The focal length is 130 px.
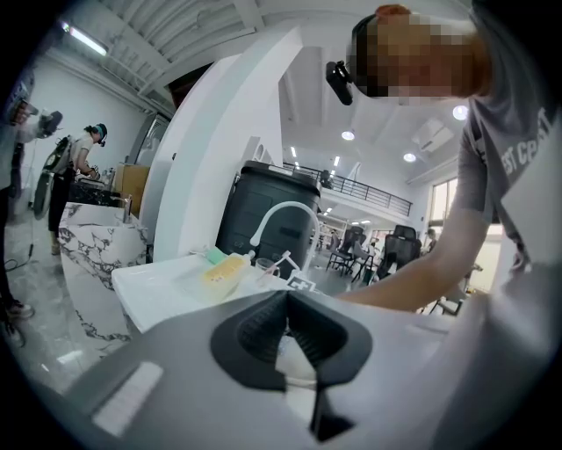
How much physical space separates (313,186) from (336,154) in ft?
20.60

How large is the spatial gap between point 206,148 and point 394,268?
2.29 m

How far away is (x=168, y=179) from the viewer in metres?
0.48

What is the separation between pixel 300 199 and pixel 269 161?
6.855 feet

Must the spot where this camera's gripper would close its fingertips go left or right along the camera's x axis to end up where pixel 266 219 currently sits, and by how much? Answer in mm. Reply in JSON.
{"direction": "left", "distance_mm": 64}

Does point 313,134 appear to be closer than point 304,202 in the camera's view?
No

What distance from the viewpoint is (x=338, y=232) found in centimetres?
584.5

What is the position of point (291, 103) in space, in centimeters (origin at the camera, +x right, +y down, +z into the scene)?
(31.1, -520.8, 451.5)

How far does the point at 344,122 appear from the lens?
4728 millimetres

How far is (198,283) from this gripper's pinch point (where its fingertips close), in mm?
412

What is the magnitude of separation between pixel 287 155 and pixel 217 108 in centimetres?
666.7

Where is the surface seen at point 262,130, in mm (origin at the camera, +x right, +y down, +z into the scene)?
(-380, -1719, 2113)

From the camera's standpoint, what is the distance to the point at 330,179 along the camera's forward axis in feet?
19.47

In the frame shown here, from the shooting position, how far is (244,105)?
1.694 ft

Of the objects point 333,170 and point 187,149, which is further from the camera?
point 333,170

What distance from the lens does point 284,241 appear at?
29.37 inches

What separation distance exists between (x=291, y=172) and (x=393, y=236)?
1.81 m

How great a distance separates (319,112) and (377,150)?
3.12 meters

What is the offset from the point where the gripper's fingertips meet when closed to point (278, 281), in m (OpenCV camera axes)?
(-0.030, 0.198, 0.445)

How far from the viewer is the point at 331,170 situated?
20.673ft

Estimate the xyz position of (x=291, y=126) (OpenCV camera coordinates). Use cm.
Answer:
(39.4, -477.7, 556.7)

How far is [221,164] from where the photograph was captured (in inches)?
21.91

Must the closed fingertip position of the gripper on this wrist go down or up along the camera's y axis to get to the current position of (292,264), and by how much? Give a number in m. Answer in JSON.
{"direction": "down", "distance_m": 0.099}

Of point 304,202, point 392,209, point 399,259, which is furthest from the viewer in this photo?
point 392,209

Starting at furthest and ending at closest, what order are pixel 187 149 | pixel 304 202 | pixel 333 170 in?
pixel 333 170 > pixel 304 202 > pixel 187 149

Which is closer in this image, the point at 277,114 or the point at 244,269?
the point at 244,269

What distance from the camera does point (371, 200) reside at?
5428 mm
